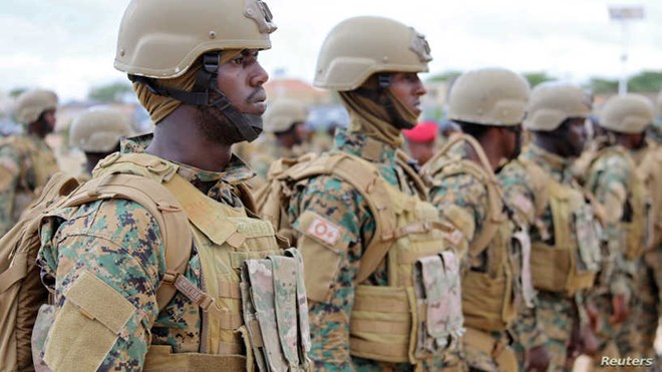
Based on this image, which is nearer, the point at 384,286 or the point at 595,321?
the point at 384,286

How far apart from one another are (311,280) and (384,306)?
0.44 meters

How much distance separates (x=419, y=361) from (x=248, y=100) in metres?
1.95

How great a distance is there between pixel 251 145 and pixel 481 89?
30.9ft

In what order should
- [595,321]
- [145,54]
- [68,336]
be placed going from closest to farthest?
1. [68,336]
2. [145,54]
3. [595,321]

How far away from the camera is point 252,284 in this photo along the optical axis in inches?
108

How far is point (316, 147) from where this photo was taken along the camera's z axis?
16812mm

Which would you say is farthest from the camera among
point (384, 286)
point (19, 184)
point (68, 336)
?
point (19, 184)

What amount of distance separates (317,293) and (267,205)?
71 centimetres

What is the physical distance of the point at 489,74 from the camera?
6.12 m

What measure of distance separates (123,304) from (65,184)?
30.7 inches

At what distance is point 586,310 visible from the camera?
762 centimetres

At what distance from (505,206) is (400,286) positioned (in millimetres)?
1511

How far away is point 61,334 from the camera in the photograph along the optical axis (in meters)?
2.33

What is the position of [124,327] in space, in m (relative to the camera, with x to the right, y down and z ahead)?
(-0.56, 0.39, 2.36)

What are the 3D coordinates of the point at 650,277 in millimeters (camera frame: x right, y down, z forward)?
(3580, 1023, 9680)

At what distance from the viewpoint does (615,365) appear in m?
7.93

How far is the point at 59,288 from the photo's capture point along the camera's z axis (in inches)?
94.0

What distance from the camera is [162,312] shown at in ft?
8.46

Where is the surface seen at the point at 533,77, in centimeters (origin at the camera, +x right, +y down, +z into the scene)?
(1105, -592, 4722)

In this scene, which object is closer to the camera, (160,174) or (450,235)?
(160,174)

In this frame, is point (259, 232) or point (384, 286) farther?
point (384, 286)

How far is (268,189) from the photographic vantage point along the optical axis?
4617 millimetres
